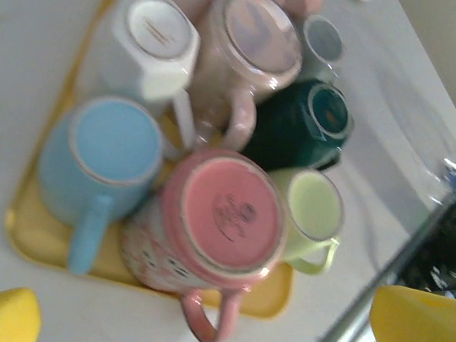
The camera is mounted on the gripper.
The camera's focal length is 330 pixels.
Direction check: does moving the blue mug near 101,155 to the dark teal ceramic mug near 304,123 mean going left or right in the image?
Right.
Is the blue mug near 101,155 down or up from the yellow tray near 35,235 as it appears in the image?
Up.
Quick one: in the image, is the blue mug near 101,155 right of the pink mug near 210,231 or left of it?
Left.
The spot occupied by the yellow tray near 35,235 is where the pink mug near 210,231 needs to end up; what move in the camera's left/right, up/down and forward/back directions gets it there?
0.133 m to the left, 0.013 m down, 0.063 m forward.
